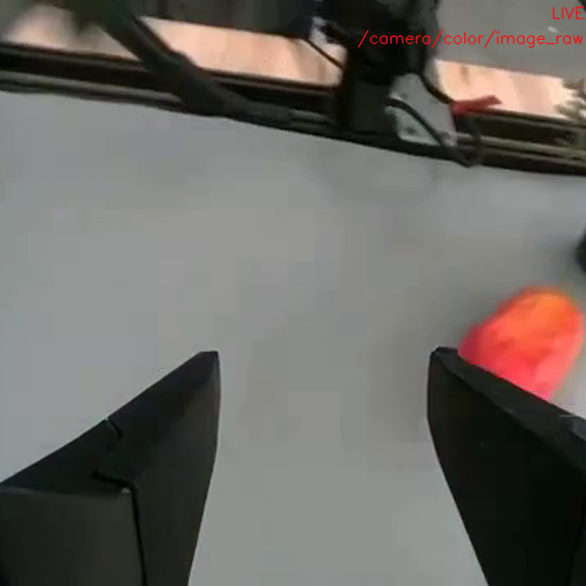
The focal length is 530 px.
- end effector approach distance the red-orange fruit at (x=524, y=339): 0.185 meters
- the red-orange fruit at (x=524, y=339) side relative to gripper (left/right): right
